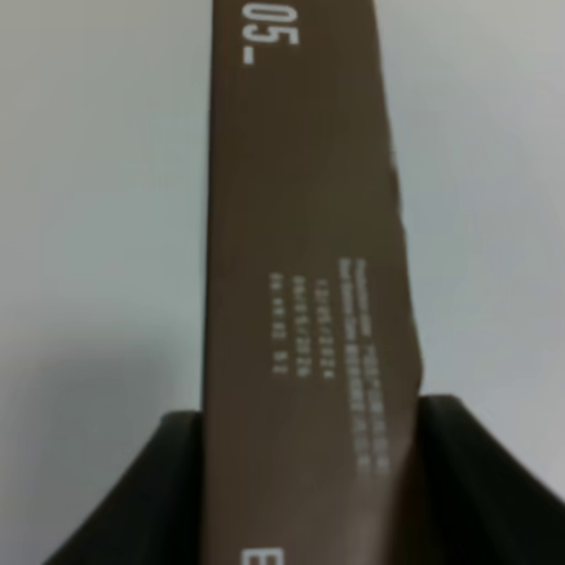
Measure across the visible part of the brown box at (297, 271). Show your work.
Real size ≈ 2.9 cm
Endpoints: (207, 270), (407, 274)
Size in the image = sqrt((407 - 207)^2 + (274 - 270)^2) = 200 px
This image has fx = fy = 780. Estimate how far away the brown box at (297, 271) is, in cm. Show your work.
Distance = focal length * real size / size in the image = 780 * 2.9 / 200 = 11.3 cm
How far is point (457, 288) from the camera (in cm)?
29.0
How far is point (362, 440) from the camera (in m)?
0.101
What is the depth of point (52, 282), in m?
0.283
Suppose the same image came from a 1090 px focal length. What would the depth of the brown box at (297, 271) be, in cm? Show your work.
Distance = focal length * real size / size in the image = 1090 * 2.9 / 200 = 15.8 cm
